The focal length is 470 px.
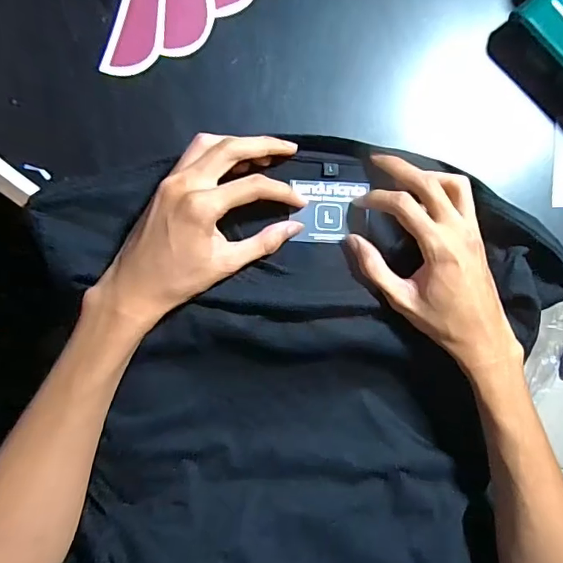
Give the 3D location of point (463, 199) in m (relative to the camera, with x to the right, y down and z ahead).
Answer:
(0.142, -0.062, 0.348)

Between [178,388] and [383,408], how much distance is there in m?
0.183

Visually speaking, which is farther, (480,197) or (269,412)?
(269,412)

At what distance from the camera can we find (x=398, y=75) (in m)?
0.398

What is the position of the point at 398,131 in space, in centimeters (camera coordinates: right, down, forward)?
(10.3, -12.5, 39.7)

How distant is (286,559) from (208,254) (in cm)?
25.5

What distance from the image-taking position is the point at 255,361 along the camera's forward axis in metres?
0.409

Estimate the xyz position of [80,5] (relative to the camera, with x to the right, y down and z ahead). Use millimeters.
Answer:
(-153, -214, 407)

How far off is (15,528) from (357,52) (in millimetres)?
438

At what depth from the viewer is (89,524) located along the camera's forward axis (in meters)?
0.393

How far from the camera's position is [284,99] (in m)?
0.399

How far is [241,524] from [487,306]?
0.902 ft

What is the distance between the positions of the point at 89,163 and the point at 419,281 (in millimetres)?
279

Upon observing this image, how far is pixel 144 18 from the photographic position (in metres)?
0.403

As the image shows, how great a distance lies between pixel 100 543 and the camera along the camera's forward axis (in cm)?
38.2

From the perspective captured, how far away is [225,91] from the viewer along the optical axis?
1.309 ft

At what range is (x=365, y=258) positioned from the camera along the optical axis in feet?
1.205

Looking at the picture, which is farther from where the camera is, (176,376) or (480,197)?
(176,376)

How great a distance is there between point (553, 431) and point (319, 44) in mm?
921

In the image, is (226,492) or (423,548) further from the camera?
(226,492)

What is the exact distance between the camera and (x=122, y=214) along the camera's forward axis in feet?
1.295
